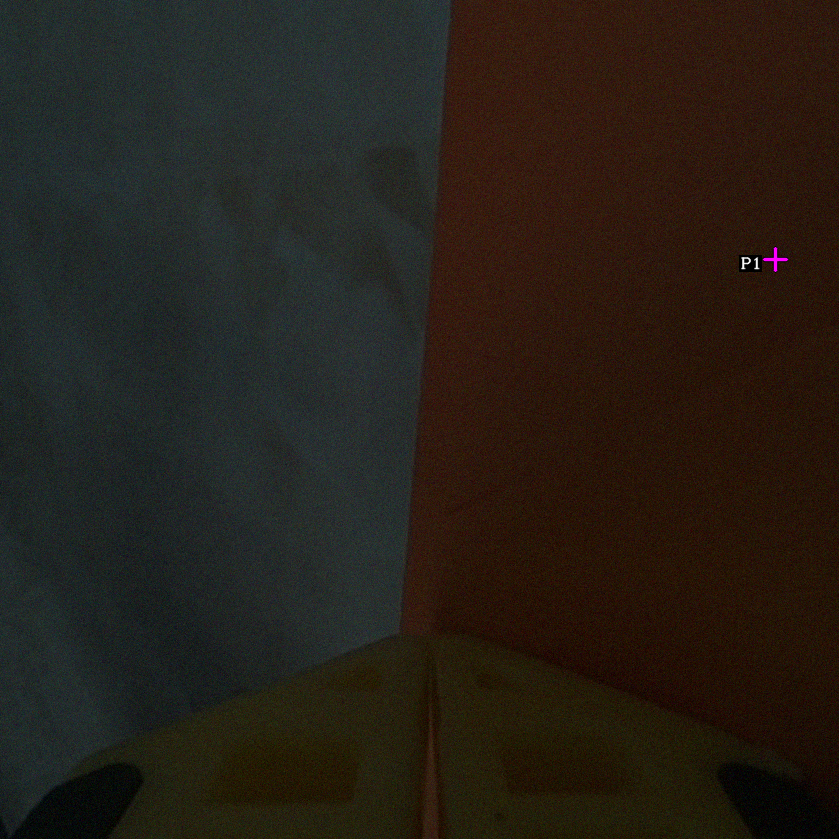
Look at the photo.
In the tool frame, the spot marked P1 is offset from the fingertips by 0.024 meters right, 0.052 meters up and 0.012 meters back.
